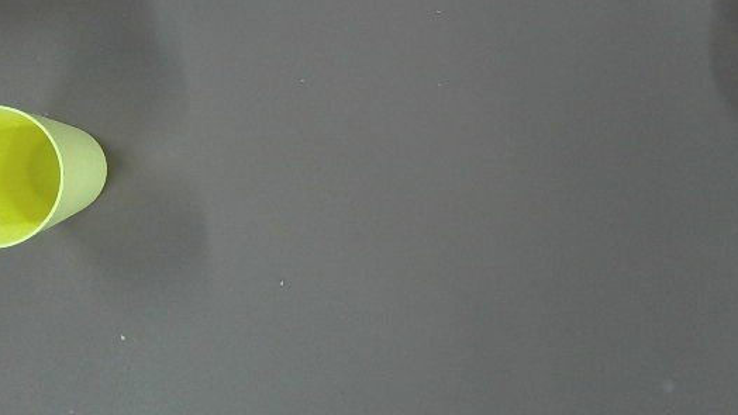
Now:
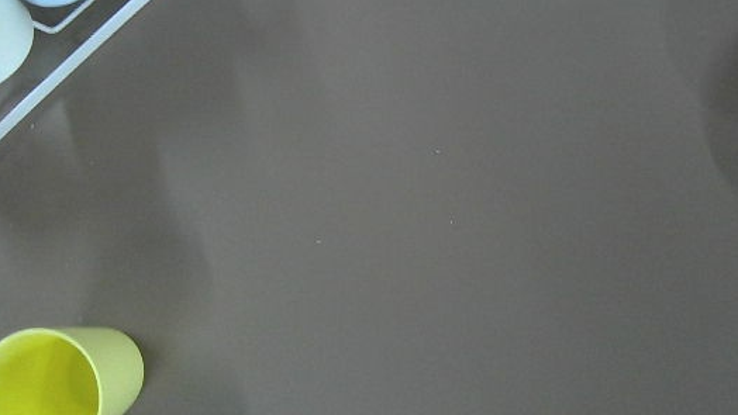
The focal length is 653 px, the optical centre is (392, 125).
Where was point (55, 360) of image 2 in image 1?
[18, 144]
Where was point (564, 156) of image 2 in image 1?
[563, 39]
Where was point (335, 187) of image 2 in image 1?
[326, 28]
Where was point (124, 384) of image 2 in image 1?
[86, 179]
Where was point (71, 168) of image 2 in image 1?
out of view
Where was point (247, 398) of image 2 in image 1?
[205, 219]
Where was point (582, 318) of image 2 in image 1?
[547, 199]
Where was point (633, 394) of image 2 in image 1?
[580, 277]
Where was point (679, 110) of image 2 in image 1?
[688, 13]
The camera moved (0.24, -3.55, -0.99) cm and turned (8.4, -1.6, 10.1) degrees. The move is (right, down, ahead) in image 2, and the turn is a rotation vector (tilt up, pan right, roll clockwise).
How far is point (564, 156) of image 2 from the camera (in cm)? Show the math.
Match in image 1: (563, 39)
Lens distortion: small
Without the rotation = (563, 39) rotated by (-8.4, 1.6, -10.1) degrees = (571, 104)
Disparity in y = 104 - 156 = -52 px
Pixels from centre = 104 - 125 = -21 px
Depth = (focal length * move down - pixels from centre * move ahead) / disparity = (653 * (-3.55) - (-21) * (-0.99)) / (-52) = (-2318.15 - 20.79) / (-52) = -2338.94 / (-52) = 45.0 cm
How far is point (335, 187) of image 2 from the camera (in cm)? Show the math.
Match in image 1: (326, 28)
Lens distortion: small
Without the rotation = (326, 28) rotated by (-8.4, 1.6, -10.1) degrees = (337, 135)
Disparity in y = 135 - 187 = -52 px
Pixels from centre = 135 - 125 = 10 px
Depth = (focal length * move down - pixels from centre * move ahead) / disparity = (653 * (-3.55) - 10 * (-0.99)) / (-52) = (-2318.15 - (-9.9)) / (-52) = -2308.25 / (-52) = 44.4 cm
